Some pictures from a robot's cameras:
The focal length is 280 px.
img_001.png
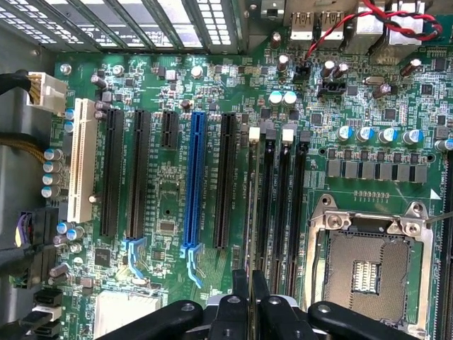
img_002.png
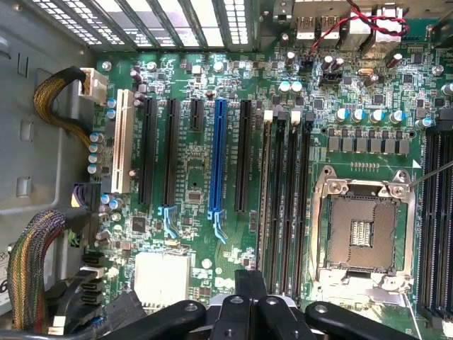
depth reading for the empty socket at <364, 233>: 22 centimetres
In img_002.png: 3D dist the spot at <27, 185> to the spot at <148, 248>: 10 centimetres
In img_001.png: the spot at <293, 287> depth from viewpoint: 18 centimetres
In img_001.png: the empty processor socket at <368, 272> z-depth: 18 centimetres
